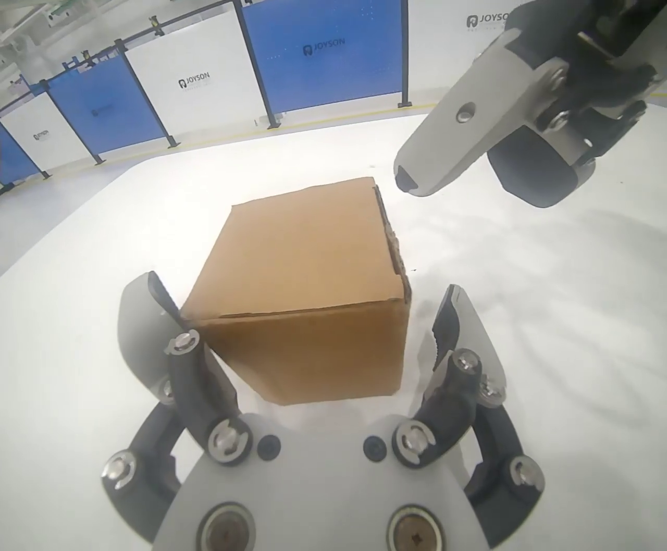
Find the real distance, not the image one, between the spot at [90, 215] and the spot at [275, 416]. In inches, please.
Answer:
18.8
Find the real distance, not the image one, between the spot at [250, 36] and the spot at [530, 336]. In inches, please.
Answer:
129.7
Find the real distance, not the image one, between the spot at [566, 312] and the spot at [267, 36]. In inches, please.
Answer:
126.9
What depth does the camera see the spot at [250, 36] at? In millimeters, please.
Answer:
2284
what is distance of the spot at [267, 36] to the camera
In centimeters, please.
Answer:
227.1
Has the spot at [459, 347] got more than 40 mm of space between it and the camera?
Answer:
yes
